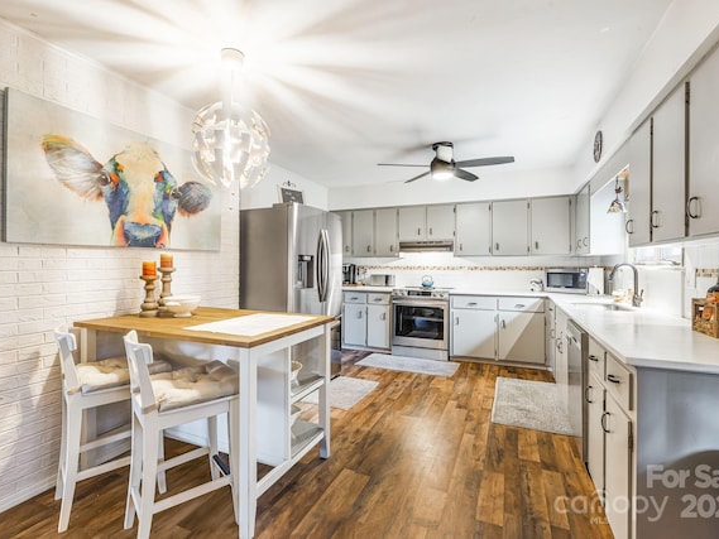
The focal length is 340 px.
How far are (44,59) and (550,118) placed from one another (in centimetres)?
351

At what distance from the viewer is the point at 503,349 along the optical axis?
13.7ft

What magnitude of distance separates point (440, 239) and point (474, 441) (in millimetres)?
3014

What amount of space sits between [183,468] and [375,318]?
3014mm

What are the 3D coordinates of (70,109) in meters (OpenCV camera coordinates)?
(-1.70, -0.95, 2.09)

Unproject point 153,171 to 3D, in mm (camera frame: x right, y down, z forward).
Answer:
(-1492, -717, 2556)

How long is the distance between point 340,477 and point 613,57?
300 cm

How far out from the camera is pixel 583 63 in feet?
6.80

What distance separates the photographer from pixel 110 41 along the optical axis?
79.2 inches

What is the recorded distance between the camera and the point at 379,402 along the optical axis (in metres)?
3.15

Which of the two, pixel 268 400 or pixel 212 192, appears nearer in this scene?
pixel 268 400

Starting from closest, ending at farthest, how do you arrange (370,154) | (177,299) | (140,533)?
(140,533) < (177,299) < (370,154)

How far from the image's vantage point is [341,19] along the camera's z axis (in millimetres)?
1768

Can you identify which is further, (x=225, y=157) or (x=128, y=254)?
(x=128, y=254)

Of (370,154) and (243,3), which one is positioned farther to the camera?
(370,154)

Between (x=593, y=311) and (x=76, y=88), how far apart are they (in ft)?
12.5

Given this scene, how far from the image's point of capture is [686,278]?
213cm

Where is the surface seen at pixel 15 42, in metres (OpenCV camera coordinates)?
(-1.82, -1.21, 1.89)

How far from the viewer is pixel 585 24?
68.5 inches

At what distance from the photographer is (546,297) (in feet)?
12.9

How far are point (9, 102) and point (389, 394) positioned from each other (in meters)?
3.31

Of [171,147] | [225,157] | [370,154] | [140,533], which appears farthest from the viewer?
[370,154]

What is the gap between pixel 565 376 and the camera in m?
2.65
